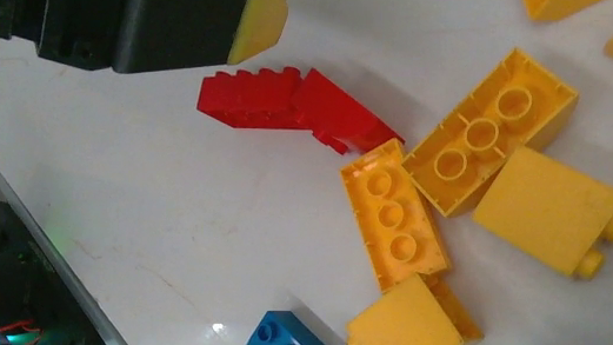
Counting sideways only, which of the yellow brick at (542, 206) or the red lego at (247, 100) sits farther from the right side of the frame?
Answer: the red lego
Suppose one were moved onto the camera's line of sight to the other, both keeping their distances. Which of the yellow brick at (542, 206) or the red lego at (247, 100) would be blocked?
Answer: the red lego
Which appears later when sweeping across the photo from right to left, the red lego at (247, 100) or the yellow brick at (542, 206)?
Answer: the red lego
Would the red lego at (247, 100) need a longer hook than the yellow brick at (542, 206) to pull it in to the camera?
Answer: yes
